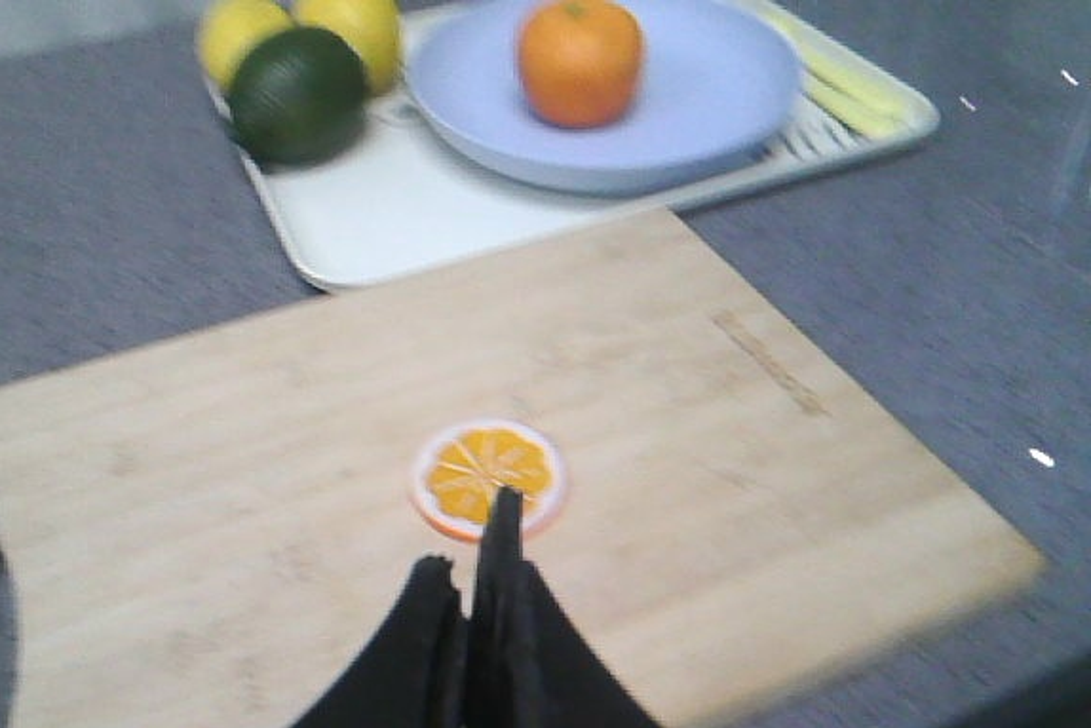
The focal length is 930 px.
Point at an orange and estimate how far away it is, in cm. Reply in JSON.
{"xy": [578, 46], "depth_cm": 50.3}
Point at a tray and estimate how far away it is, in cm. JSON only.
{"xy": [396, 208], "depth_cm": 50.6}
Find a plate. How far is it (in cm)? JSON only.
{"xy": [721, 75], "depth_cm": 58.3}
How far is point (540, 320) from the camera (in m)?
0.415
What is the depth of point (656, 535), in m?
0.327
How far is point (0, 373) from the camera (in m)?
0.420
